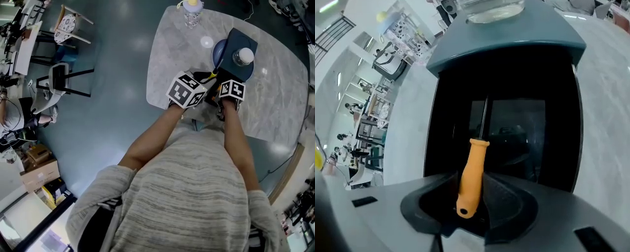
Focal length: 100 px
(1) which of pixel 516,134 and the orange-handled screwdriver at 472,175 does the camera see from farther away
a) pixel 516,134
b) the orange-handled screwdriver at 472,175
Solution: a) pixel 516,134
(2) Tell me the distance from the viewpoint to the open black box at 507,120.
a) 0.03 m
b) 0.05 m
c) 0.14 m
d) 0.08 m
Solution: c) 0.14 m
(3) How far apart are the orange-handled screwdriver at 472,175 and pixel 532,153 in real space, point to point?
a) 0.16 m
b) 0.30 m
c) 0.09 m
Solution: c) 0.09 m
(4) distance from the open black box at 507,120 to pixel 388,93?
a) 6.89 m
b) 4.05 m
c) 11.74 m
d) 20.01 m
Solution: b) 4.05 m
